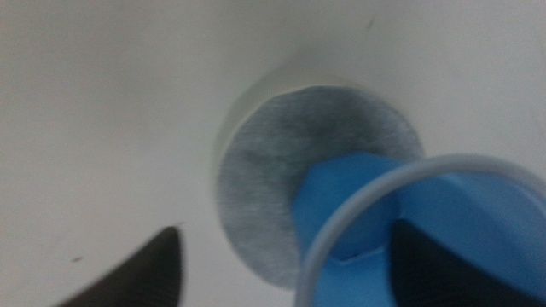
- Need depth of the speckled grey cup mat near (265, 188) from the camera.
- approximately 15.8 cm
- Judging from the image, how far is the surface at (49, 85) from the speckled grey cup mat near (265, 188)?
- approximately 9.0 cm
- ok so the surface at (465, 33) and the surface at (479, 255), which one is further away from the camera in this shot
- the surface at (479, 255)
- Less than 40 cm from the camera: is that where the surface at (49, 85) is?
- yes
